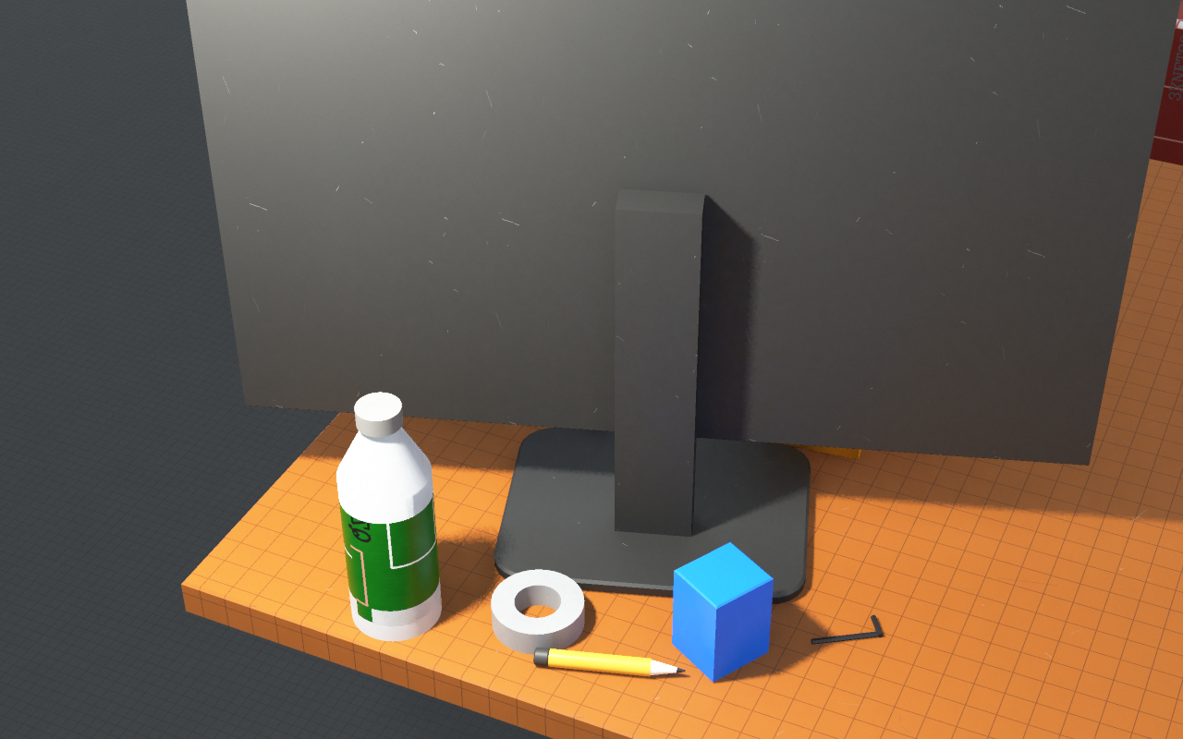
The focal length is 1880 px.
Looking at this photo, what's the depth of the block at (722, 611)? Give it in m.
Answer: Roughly 1.20 m from the viewpoint.
How far back from the lens is the bottle at (388, 525)? Give it in m.
Answer: Its depth is about 1.21 m.
From the viewpoint of this shot, is the monitor at (684, 240) under 0.8 m away? Write 1 for yes and 0 for no.
Answer: 0
If I'm looking through this camera, how far away is point (982, 371)? Give it in m.
Answer: Close to 1.26 m.
What's the depth of the marker at (601, 662) in this frame? Give it in m.
Answer: I'd estimate 1.24 m.
Between point (297, 163) and point (225, 331), which is nearer the lens?
Answer: Point (297, 163) is nearer.
